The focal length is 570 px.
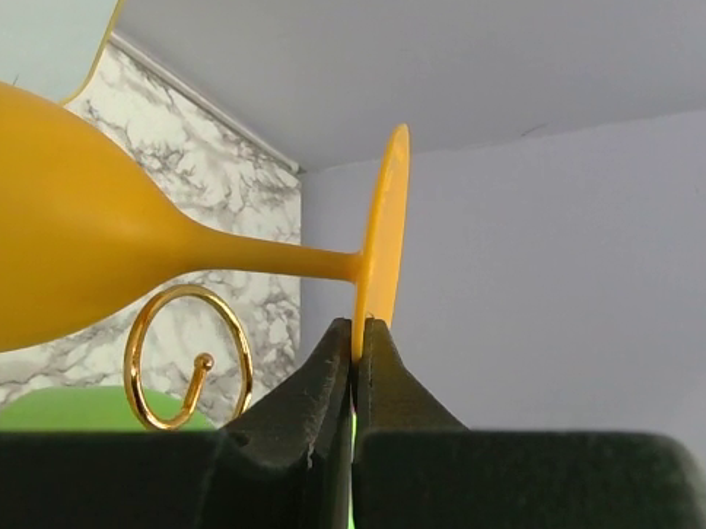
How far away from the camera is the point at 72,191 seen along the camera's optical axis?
13.7cm

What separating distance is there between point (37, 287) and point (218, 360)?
2.058ft

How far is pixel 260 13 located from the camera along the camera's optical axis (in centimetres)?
60.8

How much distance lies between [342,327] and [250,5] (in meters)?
0.55

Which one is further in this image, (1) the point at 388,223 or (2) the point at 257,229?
(2) the point at 257,229

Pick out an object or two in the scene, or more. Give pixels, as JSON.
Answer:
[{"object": "gold spiral curl", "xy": [188, 356]}, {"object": "glass", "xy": [16, 235]}]

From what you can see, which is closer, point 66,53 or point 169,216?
point 169,216

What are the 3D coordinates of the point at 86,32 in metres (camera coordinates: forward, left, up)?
(0.473, 0.217, 0.189)

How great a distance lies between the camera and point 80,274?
140 millimetres

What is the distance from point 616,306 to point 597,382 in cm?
11.2

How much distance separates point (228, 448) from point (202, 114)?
2.550ft

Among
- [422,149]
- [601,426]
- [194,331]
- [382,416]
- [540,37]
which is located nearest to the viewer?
[382,416]

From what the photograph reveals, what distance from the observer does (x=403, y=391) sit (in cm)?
9.3

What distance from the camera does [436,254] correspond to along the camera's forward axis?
0.93 meters

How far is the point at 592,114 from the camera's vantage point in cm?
83.3

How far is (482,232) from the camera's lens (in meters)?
0.91

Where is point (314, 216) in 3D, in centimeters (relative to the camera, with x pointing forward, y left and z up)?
(103.6, 6.9, 8.7)

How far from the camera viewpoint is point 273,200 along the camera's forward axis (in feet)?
3.02
